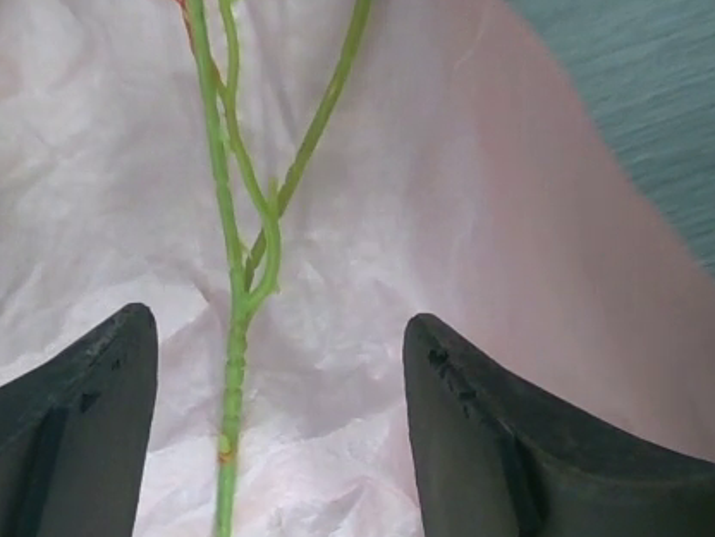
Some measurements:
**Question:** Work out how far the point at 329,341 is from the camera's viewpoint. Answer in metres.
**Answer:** 0.229m

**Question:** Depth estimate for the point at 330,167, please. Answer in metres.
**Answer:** 0.214m

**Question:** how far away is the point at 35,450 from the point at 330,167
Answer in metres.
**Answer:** 0.149m

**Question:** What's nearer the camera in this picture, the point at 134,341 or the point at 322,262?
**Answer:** the point at 134,341

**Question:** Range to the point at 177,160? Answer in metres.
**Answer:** 0.215m

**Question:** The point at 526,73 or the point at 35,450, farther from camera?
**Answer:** the point at 526,73

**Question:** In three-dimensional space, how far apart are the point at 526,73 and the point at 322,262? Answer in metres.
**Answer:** 0.080m

